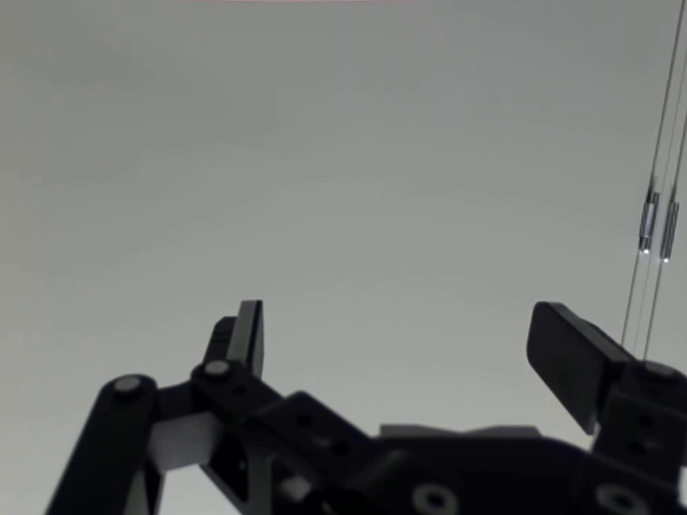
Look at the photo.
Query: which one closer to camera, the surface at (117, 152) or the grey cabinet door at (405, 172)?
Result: The surface at (117, 152)
